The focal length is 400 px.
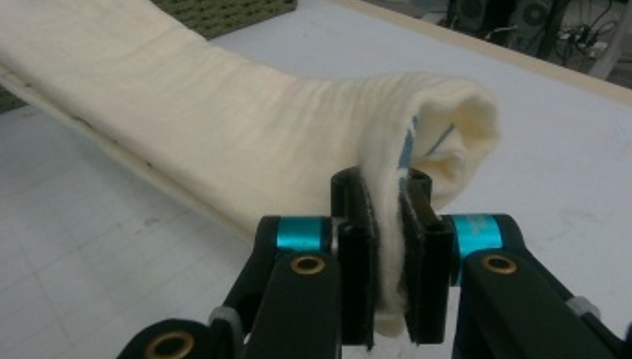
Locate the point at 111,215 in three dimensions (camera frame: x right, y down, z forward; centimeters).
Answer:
(-12.8, 2.3, 25.8)

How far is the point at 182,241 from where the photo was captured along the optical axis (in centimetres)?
23.9

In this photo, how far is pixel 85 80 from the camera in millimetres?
175

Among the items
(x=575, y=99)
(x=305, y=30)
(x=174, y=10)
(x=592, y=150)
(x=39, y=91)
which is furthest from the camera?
(x=305, y=30)

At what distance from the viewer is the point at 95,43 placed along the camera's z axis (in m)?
0.189

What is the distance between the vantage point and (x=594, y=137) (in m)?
0.293

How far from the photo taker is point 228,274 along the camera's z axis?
0.219m

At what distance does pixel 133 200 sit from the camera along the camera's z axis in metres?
0.266

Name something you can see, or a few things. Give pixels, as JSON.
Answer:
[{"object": "cloth", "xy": [222, 111]}]

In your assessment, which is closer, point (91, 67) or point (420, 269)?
point (420, 269)

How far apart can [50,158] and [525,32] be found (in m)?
1.656

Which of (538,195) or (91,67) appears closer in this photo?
(91,67)

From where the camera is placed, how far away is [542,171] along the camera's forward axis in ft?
0.882

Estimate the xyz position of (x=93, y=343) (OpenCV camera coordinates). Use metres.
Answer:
(-0.106, 0.078, 0.195)

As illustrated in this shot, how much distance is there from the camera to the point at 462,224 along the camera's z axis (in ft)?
0.263

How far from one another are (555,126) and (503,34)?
4.748 ft

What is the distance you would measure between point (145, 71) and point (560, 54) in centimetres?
202.4

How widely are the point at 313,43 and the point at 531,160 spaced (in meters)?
0.255
